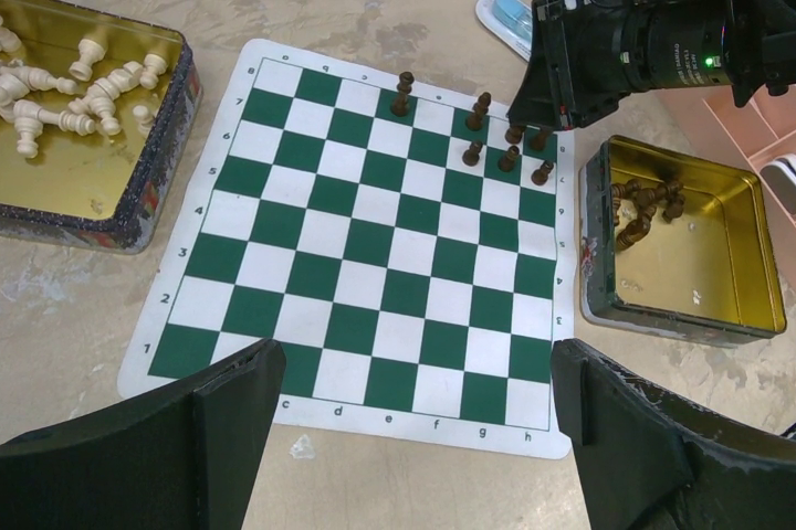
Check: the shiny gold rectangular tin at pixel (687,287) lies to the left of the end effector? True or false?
false
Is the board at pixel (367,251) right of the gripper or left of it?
left
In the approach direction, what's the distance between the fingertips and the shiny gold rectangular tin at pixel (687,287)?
8.5 in
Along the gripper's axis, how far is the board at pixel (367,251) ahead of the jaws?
7.7 in
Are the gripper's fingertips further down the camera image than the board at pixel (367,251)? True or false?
true
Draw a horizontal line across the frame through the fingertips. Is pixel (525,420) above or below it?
below
